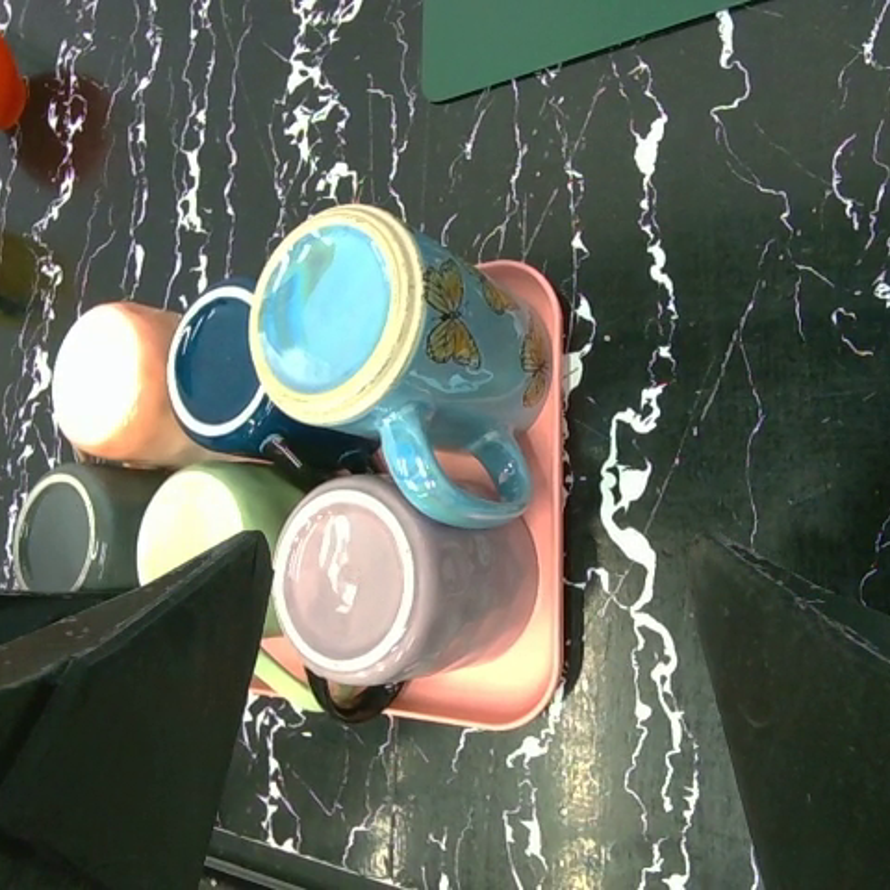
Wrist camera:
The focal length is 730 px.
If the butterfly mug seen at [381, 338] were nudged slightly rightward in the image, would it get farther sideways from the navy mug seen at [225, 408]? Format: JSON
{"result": "yes"}
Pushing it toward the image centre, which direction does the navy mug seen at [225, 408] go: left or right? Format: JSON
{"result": "right"}
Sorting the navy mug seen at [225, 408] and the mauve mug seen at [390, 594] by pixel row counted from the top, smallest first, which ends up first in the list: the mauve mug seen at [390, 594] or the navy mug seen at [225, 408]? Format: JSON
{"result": "the navy mug"}
